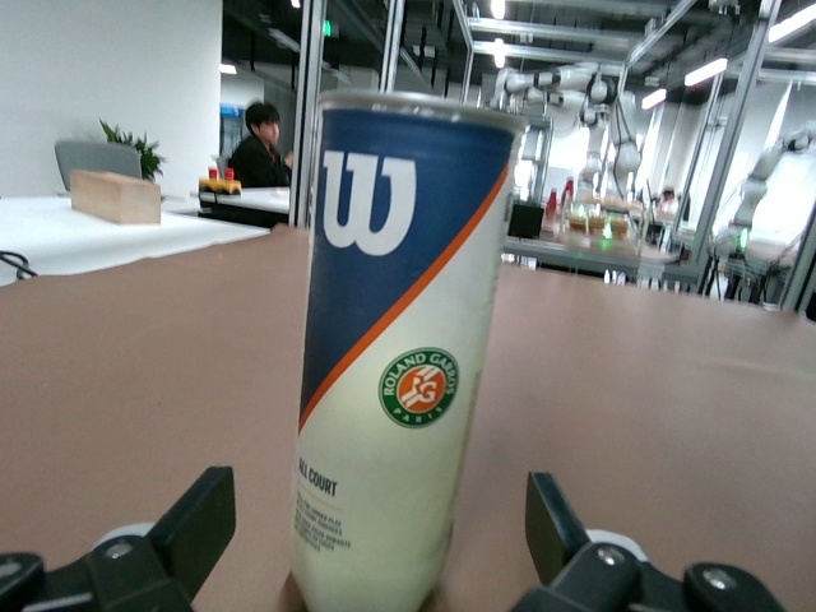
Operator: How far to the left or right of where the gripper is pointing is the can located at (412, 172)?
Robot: It comes to 0.011 m to the right.
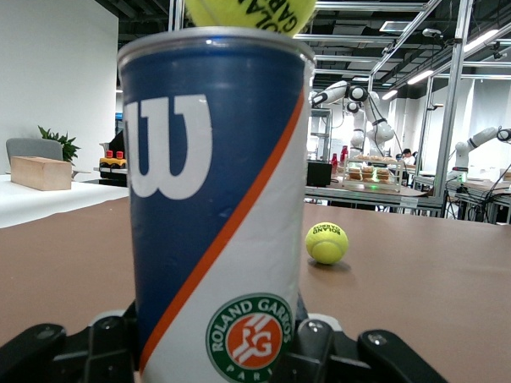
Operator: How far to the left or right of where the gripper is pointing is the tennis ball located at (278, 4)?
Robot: It comes to 0.021 m to the right.
